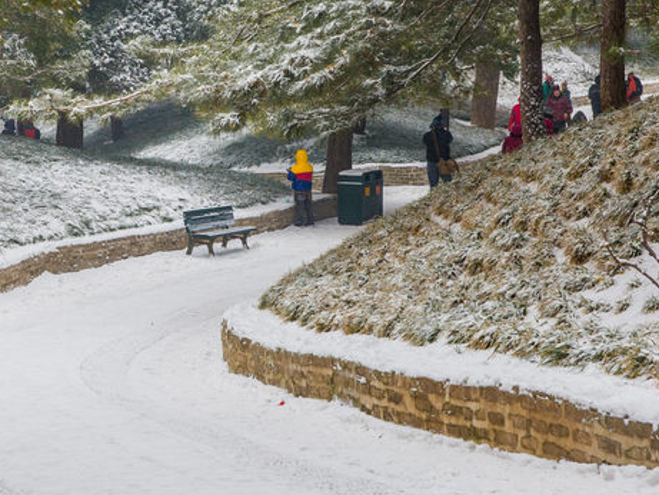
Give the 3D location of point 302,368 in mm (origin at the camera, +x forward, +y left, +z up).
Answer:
(9472, 269, -1109)

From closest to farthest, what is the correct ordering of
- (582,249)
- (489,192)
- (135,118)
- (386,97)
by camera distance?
(582,249), (489,192), (386,97), (135,118)

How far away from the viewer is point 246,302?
1204 centimetres

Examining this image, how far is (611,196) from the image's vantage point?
9353 millimetres

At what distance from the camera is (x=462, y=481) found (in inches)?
275

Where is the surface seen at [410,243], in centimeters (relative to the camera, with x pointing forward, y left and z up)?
(1117, -86, 5)

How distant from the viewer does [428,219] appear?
11544 mm

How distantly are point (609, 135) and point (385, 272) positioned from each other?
8.55ft

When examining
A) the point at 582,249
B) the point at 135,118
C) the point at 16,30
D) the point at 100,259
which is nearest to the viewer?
the point at 582,249

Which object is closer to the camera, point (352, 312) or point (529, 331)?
point (529, 331)

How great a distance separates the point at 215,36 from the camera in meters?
15.0

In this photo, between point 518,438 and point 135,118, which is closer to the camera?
point 518,438

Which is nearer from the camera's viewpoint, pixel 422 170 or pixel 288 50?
pixel 288 50

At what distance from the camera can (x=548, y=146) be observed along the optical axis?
11.4 m

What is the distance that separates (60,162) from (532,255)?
46.3 feet

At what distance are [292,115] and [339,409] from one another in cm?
679

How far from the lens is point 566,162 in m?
10.6

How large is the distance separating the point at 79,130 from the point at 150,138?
3686 millimetres

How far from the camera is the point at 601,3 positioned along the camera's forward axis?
15.8 meters

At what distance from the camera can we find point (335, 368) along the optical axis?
29.6 feet

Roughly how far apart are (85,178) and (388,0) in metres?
9.98

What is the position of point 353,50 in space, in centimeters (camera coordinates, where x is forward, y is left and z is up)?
(1214, -29, 239)

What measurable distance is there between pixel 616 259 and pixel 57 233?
11503mm
